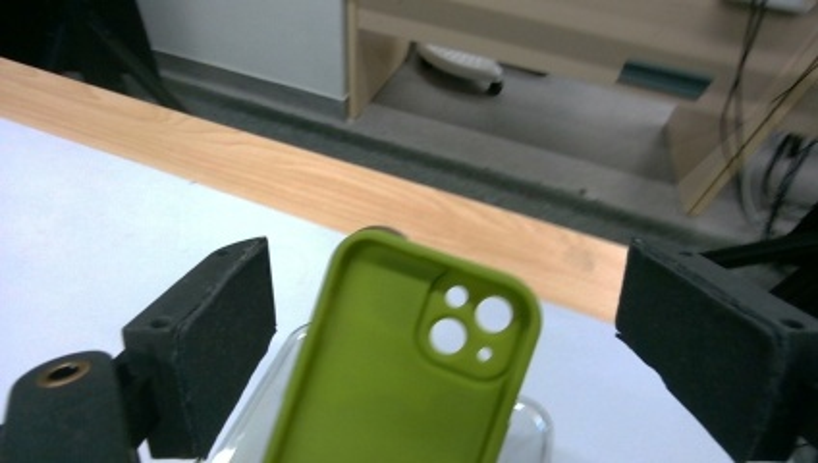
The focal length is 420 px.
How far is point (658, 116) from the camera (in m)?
1.761
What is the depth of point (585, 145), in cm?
155.3
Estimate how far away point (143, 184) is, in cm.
31.1
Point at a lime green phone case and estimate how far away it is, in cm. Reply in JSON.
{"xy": [415, 355], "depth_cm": 15.0}
